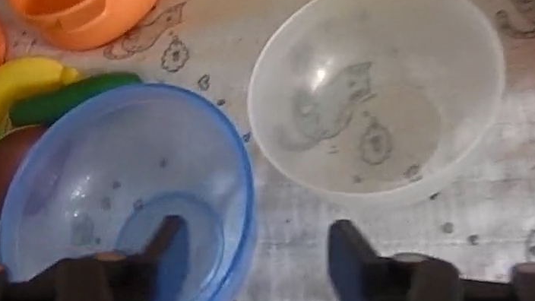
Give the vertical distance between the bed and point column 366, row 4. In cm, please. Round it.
3
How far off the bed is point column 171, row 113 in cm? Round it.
4
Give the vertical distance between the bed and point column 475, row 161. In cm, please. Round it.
0
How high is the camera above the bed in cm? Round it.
21
